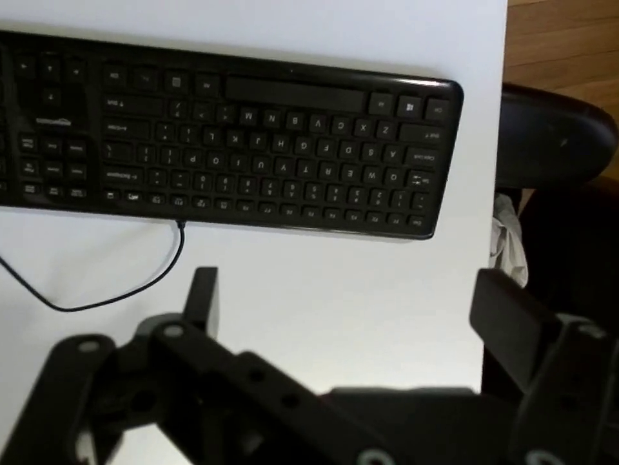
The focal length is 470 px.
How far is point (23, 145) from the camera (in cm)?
38.0
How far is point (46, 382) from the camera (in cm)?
9.6
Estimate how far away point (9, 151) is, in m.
0.38
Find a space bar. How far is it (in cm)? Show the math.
Position in the image: (296, 95)
Edges: (226, 86), (364, 102)
Span in the image = sqrt((364 - 226)**2 + (102 - 86)**2) = 139 px
Actual span ~ 11.1 cm
Depth = focal length * actual span / span in the image = 470 * 11.1 / 139 = 37.5 cm
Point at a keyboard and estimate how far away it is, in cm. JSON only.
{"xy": [173, 130], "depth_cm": 38.2}
